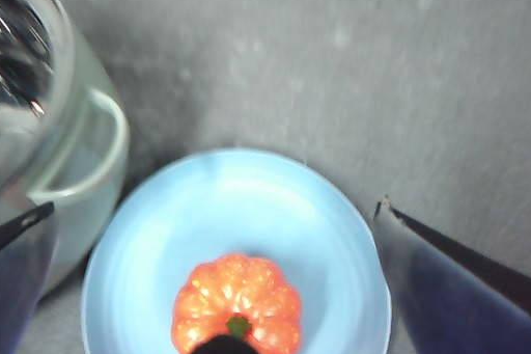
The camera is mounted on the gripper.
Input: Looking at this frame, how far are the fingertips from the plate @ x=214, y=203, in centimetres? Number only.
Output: 22.9
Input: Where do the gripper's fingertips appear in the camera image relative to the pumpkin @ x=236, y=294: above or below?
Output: above
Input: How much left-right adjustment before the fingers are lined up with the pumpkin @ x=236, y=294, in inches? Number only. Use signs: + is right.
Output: 0.5
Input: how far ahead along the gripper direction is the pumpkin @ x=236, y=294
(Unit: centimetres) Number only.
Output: 10.3
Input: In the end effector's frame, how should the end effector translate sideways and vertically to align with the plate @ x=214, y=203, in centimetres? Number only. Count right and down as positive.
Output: -0.1, 11.5
